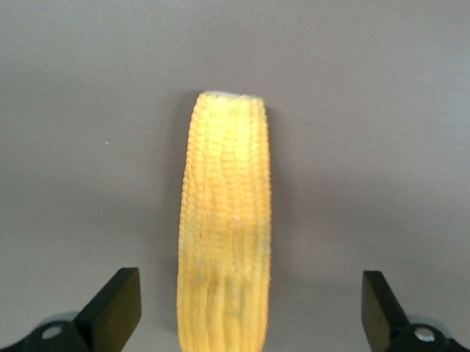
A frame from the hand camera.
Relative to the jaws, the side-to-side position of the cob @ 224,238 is 0.016 meters to the left.
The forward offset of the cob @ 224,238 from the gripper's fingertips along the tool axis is 0.024 meters.
